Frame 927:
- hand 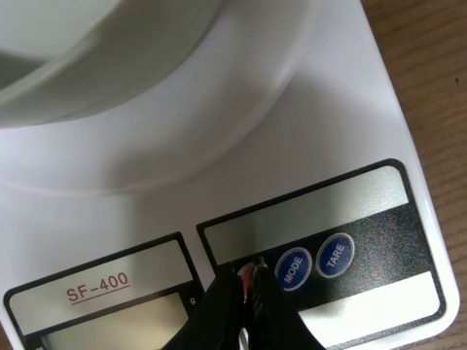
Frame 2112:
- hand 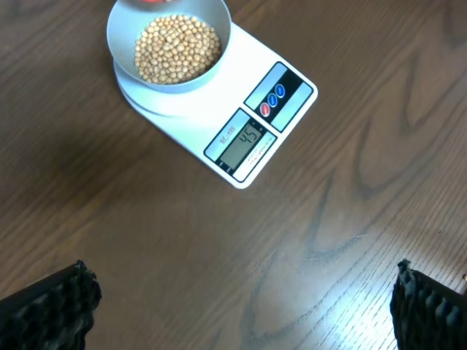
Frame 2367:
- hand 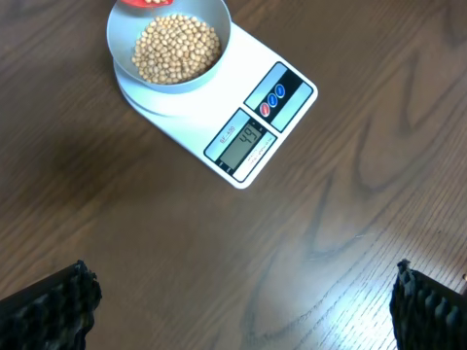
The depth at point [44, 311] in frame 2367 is 77 mm.
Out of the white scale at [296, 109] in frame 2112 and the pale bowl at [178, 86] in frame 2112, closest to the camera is the pale bowl.
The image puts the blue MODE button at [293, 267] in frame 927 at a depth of 103 mm.
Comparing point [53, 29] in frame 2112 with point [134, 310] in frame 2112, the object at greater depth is point [53, 29] in frame 2112.
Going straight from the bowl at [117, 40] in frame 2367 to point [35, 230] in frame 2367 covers 226 mm.
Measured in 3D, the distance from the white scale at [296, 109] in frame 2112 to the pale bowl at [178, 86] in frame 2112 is 138 mm.
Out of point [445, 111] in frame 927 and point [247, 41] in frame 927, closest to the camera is point [247, 41] in frame 927.
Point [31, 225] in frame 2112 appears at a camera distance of 359 mm.
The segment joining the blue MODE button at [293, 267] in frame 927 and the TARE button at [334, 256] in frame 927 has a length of 14 mm.
